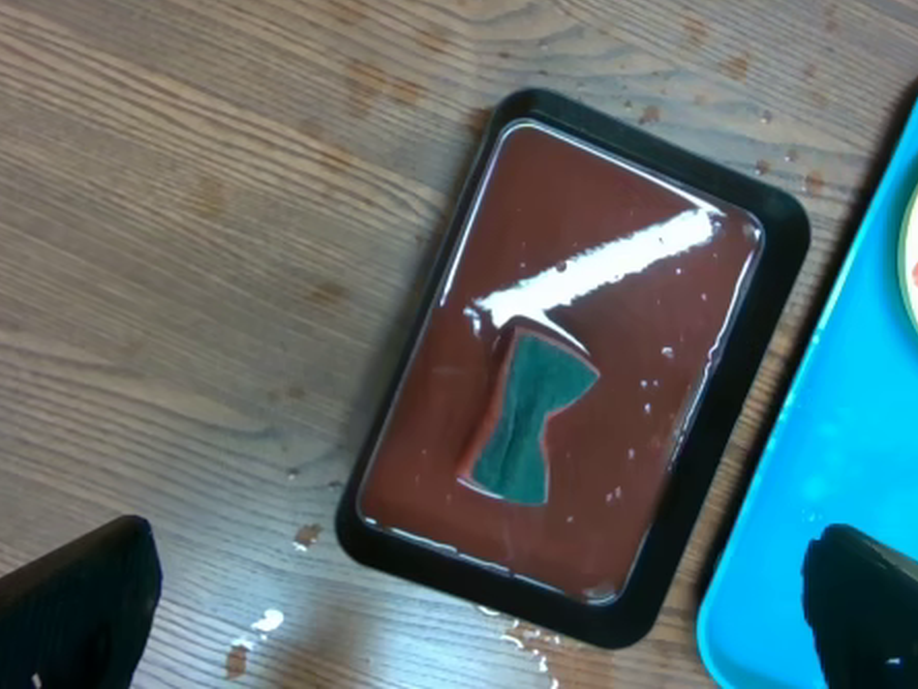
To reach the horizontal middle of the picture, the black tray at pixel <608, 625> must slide left.
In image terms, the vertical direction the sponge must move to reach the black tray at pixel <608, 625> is down.
